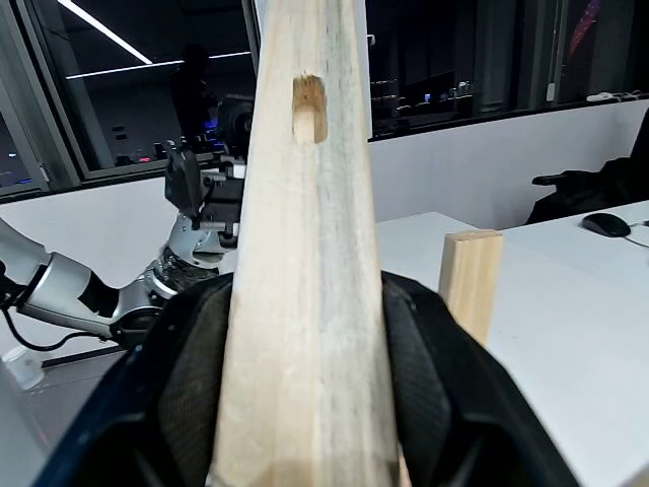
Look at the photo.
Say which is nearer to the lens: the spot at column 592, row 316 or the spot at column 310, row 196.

the spot at column 310, row 196

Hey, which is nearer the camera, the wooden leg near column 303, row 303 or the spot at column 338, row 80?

the wooden leg near column 303, row 303

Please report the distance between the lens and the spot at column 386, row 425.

about 6.7 cm

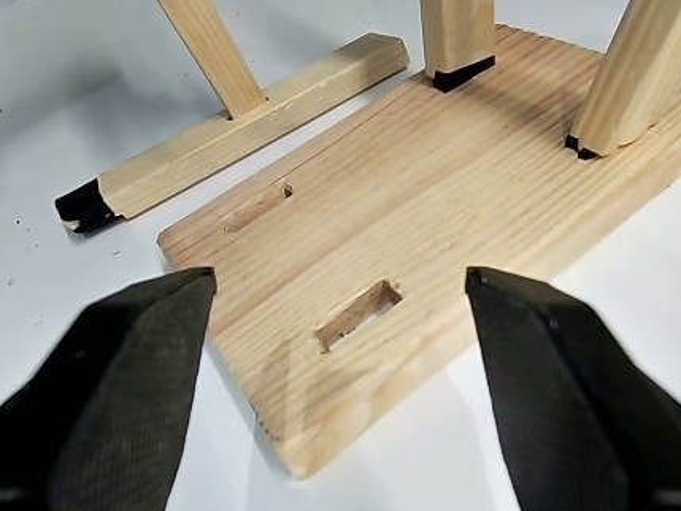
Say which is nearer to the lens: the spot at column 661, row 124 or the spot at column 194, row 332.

the spot at column 194, row 332

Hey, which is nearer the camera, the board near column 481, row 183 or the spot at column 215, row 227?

the board near column 481, row 183

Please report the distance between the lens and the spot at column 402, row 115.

about 25.3 cm

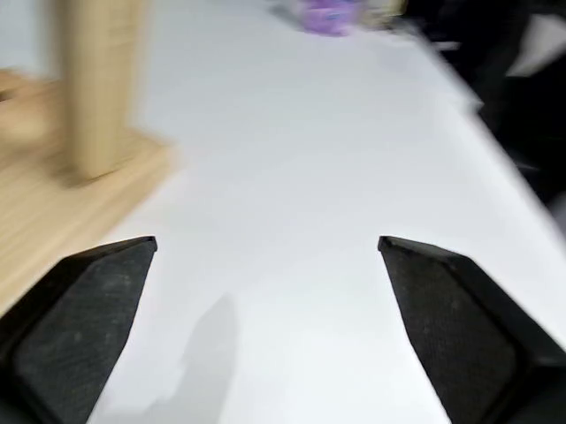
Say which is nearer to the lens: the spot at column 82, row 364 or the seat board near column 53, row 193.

the spot at column 82, row 364

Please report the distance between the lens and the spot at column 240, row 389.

about 13.3 cm

